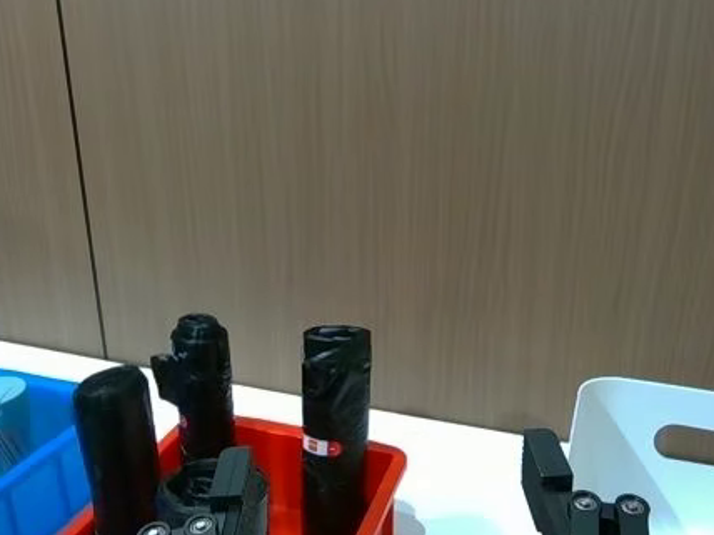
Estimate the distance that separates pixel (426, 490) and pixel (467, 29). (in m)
0.38
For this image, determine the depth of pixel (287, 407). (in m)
0.67
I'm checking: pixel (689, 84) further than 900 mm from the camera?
No.
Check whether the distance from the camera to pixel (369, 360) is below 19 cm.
No.
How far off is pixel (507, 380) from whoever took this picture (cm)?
61
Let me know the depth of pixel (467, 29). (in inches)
20
